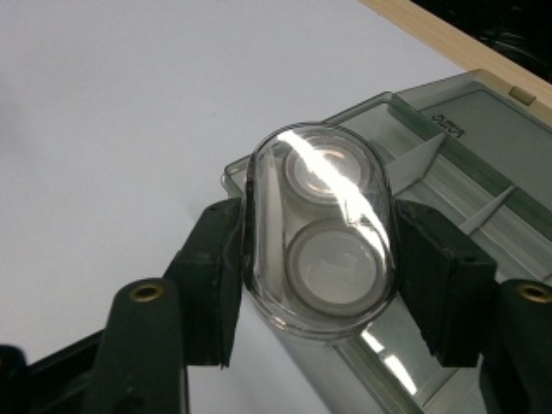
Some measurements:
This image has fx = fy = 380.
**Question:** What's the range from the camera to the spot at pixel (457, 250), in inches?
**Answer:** Around 2.8 inches.

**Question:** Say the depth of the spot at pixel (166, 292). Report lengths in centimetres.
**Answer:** Depth: 6.7 centimetres.

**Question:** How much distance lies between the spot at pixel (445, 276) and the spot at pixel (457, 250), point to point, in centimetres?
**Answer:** About 0.6 centimetres, straight-line.

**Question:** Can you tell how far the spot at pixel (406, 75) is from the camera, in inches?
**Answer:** 12.9 inches from the camera.

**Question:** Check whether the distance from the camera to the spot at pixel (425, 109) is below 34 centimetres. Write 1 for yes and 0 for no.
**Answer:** 1

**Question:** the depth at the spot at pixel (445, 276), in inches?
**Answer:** Maybe 2.8 inches.

